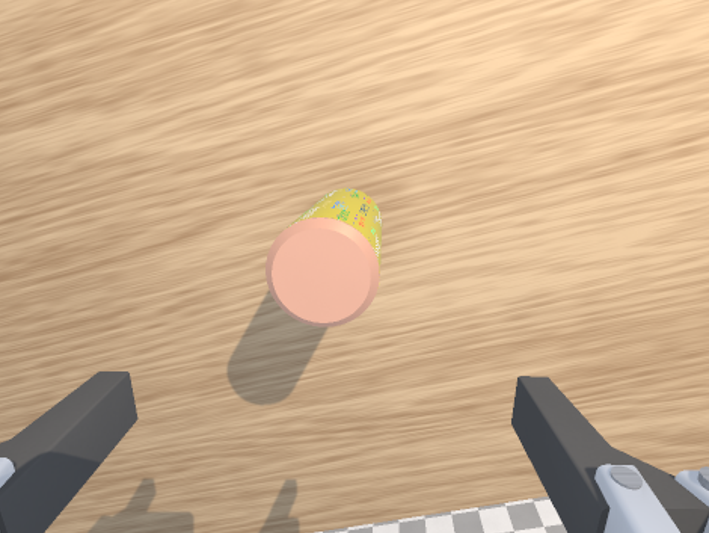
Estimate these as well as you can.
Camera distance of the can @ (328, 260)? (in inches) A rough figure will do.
7 inches
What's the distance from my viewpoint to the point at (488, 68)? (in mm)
273 millimeters
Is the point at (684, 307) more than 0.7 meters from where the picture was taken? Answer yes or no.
no
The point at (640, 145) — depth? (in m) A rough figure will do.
0.28 meters
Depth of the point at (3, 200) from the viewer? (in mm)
326 millimeters
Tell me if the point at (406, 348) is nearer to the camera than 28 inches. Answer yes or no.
yes
